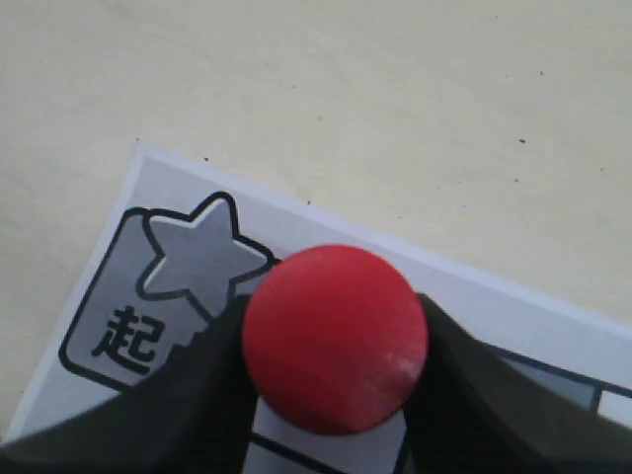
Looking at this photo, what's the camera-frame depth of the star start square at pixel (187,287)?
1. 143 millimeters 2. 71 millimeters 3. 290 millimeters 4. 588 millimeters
1
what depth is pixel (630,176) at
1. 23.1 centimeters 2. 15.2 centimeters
2
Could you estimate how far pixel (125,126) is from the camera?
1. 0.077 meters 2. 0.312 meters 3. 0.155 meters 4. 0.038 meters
3
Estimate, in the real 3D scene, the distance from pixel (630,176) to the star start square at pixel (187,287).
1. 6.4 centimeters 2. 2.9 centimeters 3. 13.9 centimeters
3
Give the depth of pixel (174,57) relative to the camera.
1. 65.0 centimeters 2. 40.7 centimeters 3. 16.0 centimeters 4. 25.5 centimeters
3
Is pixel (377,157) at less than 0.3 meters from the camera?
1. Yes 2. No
1
